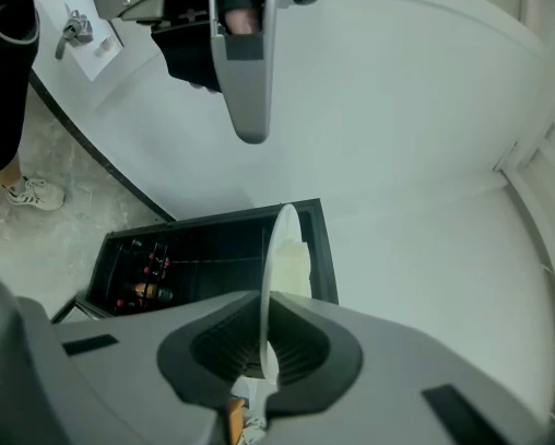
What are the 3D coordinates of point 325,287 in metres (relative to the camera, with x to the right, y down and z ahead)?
(0.099, 0.135, 0.329)

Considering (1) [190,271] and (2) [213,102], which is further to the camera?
(1) [190,271]

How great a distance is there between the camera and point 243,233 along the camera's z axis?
1.720 feet

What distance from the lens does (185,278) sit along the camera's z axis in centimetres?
72.7

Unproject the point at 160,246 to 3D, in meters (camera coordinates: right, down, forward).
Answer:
(-0.497, 0.108, 0.609)

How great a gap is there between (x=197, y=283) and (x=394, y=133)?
112.9 centimetres

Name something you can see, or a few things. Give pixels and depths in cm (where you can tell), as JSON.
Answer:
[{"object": "plate", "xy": [279, 247]}, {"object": "cabinet", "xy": [175, 259], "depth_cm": 75.5}]

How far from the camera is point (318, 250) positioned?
1.215 ft

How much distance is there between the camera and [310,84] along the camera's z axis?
43.9 cm

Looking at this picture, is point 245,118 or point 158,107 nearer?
point 245,118

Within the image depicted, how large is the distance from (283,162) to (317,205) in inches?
14.99

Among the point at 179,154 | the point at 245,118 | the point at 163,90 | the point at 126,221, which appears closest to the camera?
the point at 245,118

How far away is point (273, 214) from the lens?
1.471 ft

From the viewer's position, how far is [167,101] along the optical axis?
45.8 centimetres

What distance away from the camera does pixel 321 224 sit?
40.1 centimetres

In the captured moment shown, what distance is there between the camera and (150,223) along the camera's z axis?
36.53 inches

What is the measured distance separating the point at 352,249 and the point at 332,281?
0.55m

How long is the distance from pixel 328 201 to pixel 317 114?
53.9 centimetres
